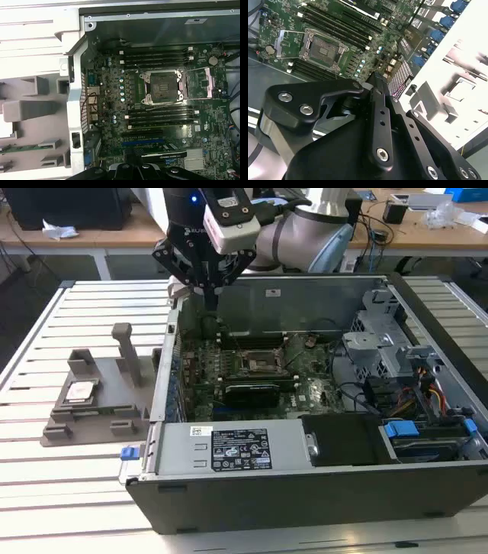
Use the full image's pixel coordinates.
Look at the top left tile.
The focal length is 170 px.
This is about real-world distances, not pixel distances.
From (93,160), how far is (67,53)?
0.517 feet

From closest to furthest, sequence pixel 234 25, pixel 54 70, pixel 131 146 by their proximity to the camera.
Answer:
pixel 234 25 < pixel 131 146 < pixel 54 70

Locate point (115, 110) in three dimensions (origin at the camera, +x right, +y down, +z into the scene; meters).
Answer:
(-0.010, 0.044, 0.356)

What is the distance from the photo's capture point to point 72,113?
0.672 ft

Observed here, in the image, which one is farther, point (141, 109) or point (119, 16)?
point (141, 109)

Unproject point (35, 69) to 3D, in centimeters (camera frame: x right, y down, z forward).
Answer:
(-19.4, -4.6, 37.9)

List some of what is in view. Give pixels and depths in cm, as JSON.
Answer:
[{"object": "pale square", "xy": [1, 126], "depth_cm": 35.0}]

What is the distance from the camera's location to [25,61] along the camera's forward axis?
1.248 feet

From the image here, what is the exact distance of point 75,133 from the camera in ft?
0.671

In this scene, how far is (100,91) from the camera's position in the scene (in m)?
0.337

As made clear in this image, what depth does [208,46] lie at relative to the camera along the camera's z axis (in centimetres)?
36.5

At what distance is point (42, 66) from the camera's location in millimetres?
380

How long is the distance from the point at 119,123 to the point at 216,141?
217 millimetres

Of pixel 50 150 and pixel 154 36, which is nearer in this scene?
pixel 154 36

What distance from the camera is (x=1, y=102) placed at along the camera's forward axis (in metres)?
0.366

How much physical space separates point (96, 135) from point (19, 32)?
0.300m

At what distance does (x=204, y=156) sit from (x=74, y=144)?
294 millimetres

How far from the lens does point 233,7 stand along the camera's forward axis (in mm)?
216
